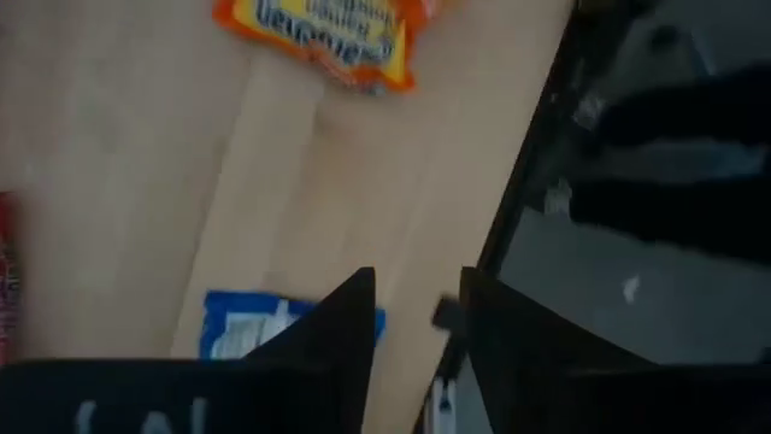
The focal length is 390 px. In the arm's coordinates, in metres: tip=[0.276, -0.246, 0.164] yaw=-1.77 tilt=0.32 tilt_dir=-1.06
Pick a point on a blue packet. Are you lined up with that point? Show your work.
Blue packet: pixel (247, 328)
Going straight down, the gripper lands at: (344, 215)
Gap right in the picture: about -0.067 m
Gap up in the picture: about -0.070 m
Picture right, in the arm's axes = (cos(yaw), sin(yaw)) = (cos(-1.77), sin(-1.77)) = (-0.198, -0.980)
Picture up, in the arm's axes = (-sin(yaw), cos(yaw)) = (0.980, -0.198)
Move = gap right * picture right + gap up * picture up = -0.067 * (-0.198, -0.980) + (-0.070) * (0.980, -0.198) = (-0.055, 0.080) m
Target = tip + move = (0.276, -0.246) + (-0.055, 0.080) = (0.221, -0.166) m
Distance to move = sqrt((-0.055)^2 + 0.080^2) = 0.097 m
Lined up (within 0.02 m)? 0.097 >= 0.02, so no
